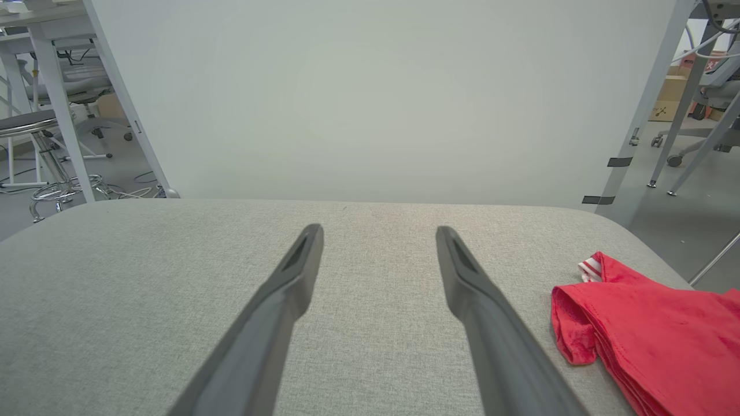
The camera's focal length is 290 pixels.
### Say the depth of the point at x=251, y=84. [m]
0.653 metres

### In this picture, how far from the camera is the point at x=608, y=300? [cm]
26.5 centimetres

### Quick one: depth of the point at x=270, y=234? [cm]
42.5 centimetres

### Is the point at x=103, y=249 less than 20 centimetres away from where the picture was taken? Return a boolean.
false

